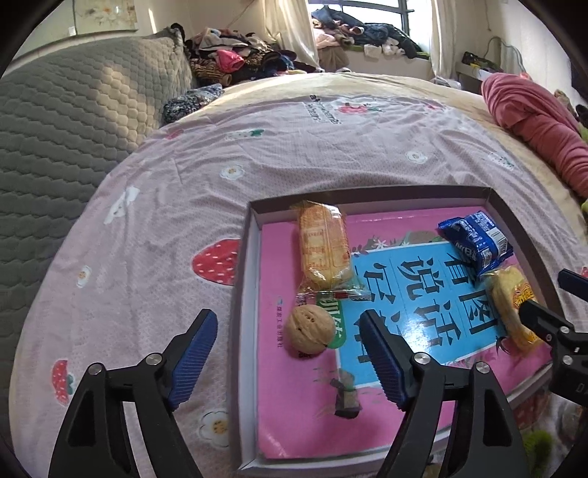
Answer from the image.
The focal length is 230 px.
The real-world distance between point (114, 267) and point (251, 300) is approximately 20.2cm.
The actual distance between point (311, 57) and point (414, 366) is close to 230.7cm.
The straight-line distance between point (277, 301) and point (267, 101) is 59.0cm.
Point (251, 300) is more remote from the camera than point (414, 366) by 10.8cm.
